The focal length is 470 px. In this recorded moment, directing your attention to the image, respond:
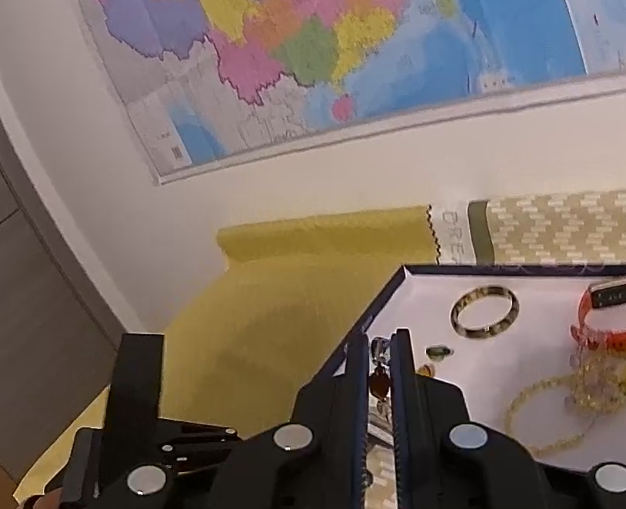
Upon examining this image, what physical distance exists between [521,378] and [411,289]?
0.172 m

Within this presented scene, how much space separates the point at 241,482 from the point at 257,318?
1.721 ft

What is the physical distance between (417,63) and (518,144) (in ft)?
0.425

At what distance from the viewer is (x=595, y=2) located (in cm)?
29.8

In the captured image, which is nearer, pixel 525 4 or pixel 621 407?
pixel 621 407

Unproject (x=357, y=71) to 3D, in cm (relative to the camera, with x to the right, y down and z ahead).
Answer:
(4.5, -19.8, 48.8)

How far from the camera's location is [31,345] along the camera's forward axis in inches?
53.70

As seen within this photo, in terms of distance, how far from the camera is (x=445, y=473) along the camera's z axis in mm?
73

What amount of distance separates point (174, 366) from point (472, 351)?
0.376 meters

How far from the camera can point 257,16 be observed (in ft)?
1.697

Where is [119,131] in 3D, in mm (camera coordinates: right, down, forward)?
(-404, -244, 896)

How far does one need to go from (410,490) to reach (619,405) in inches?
10.31

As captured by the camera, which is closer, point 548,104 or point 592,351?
point 592,351

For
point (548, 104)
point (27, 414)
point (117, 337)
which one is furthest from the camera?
point (117, 337)

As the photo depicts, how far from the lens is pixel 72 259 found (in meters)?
1.472

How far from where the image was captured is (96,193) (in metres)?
1.171

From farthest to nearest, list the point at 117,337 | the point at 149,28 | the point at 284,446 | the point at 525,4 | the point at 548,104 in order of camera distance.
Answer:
the point at 117,337 → the point at 149,28 → the point at 548,104 → the point at 525,4 → the point at 284,446

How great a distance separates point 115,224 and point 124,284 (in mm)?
351

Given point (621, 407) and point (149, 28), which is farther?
point (149, 28)

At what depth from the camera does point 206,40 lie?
1.944 feet

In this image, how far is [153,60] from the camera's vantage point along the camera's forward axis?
693mm

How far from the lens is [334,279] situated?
583 millimetres

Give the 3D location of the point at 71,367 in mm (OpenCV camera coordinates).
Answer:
(-848, 397, 1461)
